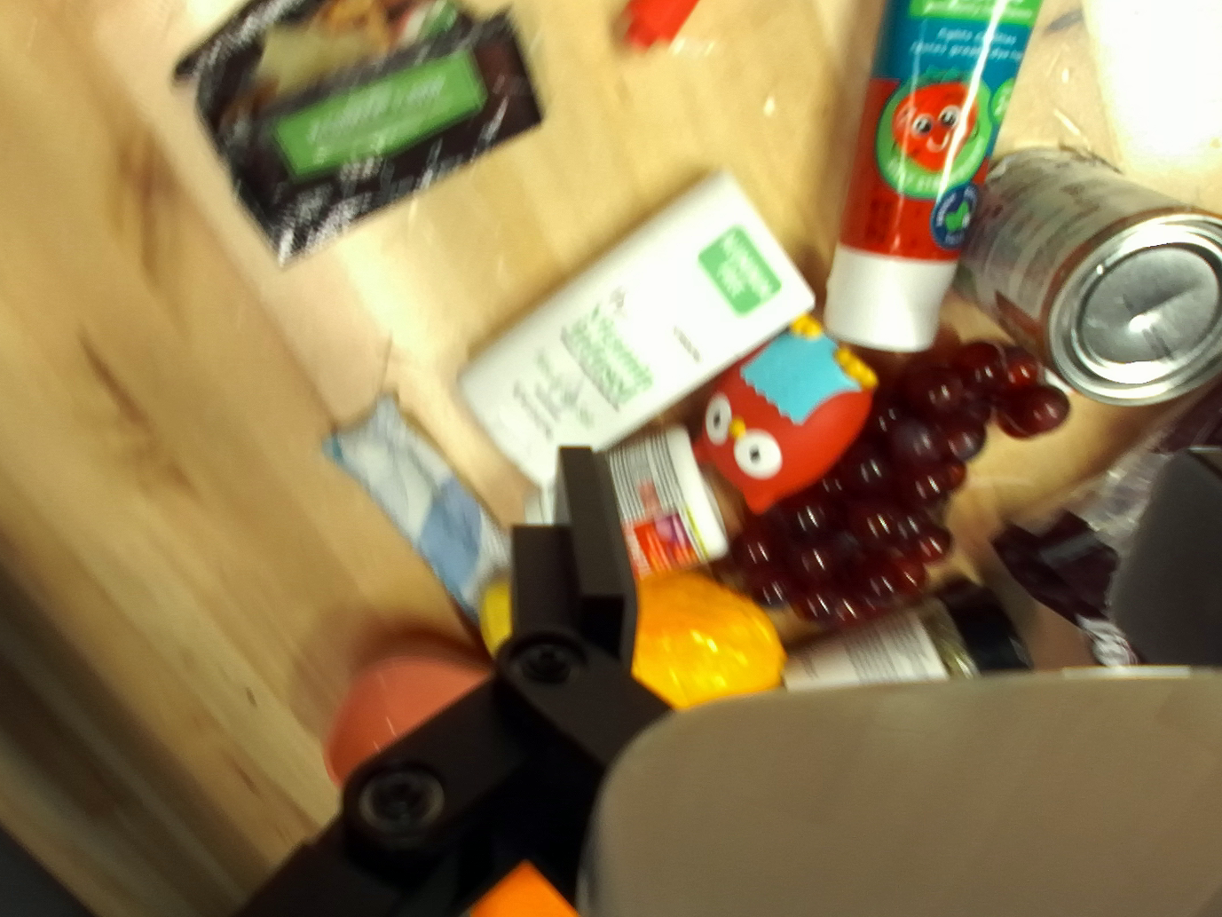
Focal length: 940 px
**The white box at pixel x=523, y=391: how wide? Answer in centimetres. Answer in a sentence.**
The real width of the white box at pixel x=523, y=391 is roughly 5.6 centimetres.

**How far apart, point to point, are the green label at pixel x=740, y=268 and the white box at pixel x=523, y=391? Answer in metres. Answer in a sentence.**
Between the green label at pixel x=740, y=268 and the white box at pixel x=523, y=391, the distance is 0.083 metres.

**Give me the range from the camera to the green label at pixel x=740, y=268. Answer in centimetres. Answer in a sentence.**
Looking through the camera, the green label at pixel x=740, y=268 is about 30.1 centimetres away.

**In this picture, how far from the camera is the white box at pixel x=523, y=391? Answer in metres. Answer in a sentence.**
The depth of the white box at pixel x=523, y=391 is 0.331 metres.

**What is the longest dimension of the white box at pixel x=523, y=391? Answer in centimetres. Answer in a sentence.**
In real life, the white box at pixel x=523, y=391 is about 11.5 centimetres long.

